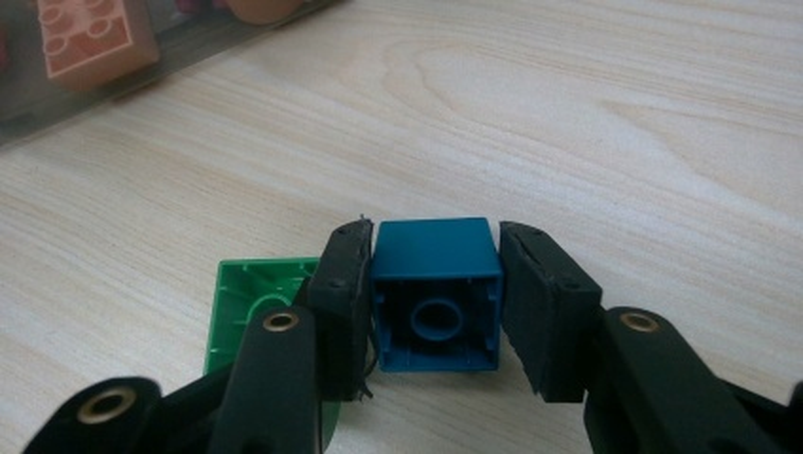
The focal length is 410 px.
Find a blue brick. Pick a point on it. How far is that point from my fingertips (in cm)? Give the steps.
Where the fingertips would meet: pixel (433, 250), depth ≈ 11.2 cm
Blue brick: pixel (436, 284), depth ≈ 9.0 cm
Forward = object depth − fingertip depth = 9.0 − 11.2 = -2.2 cm
Right of the fingertips ≈ -0.1 cm
Down from the fingertips ≈ 0.6 cm
Total distance = √(forward² + right² + down²) = √((-2.2)² + (-0.1)² + 0.6²) = 2.3 cm
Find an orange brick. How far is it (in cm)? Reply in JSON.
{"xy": [93, 44], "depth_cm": 14.7}
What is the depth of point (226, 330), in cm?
10.1
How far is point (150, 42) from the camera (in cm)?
16.7
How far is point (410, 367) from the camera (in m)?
0.091
